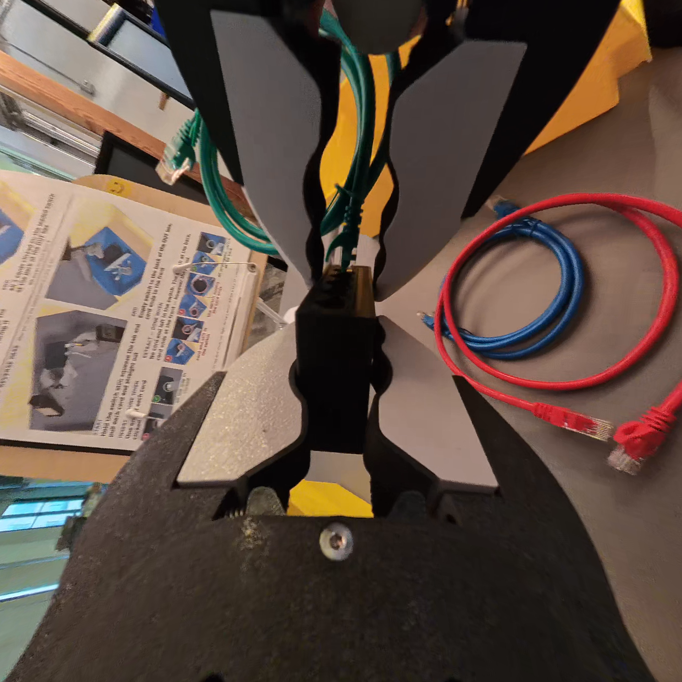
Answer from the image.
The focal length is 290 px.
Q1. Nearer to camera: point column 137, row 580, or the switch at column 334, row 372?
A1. It's point column 137, row 580.

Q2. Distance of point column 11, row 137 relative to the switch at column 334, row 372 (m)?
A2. About 4.658 metres.

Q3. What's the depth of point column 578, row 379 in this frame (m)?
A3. 0.194 metres.

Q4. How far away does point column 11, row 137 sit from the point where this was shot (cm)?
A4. Estimated at 280.0 centimetres.

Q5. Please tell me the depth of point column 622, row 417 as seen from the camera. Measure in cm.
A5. 17.3 centimetres, roughly.

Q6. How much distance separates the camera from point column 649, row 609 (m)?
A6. Looks like 0.148 metres.

